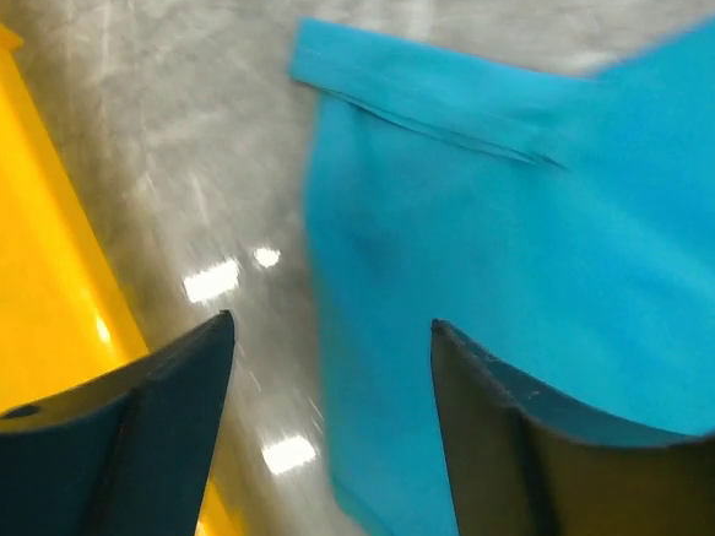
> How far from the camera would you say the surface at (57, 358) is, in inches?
Around 9.1 in.
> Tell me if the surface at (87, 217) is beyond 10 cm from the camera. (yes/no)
Yes.
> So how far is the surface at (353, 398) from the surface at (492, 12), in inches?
~8.5 in
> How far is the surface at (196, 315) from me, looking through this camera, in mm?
Somewhere near 242 mm.
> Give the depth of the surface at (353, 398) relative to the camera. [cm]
It's about 25.2 cm away.
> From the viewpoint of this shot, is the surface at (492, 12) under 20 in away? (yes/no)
Yes.
